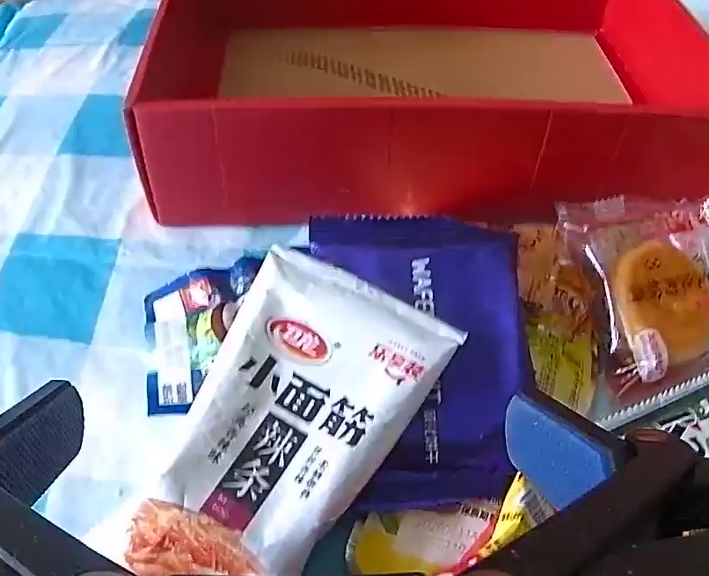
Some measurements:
| the spot at pixel (693,214) depth estimate | 10.4 in |
| sensor-to-spot at pixel (641,291) distance | 9.5 in |
| 3D dist the spot at pixel (105,193) to the spot at pixel (641,291) | 9.6 in |
| closest to lens, the spot at pixel (694,370) or the spot at pixel (693,185) | the spot at pixel (694,370) |
